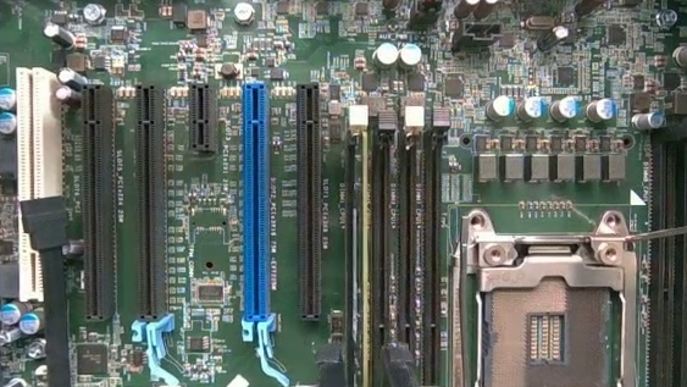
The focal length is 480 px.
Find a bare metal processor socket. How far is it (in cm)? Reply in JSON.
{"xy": [547, 333], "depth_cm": 19.4}
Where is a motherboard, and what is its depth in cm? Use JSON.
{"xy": [212, 269], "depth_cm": 19.3}
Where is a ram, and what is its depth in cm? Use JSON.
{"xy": [366, 244], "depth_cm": 18.9}
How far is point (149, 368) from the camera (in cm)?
19.3
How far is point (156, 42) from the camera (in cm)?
19.0
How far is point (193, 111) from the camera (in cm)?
18.2
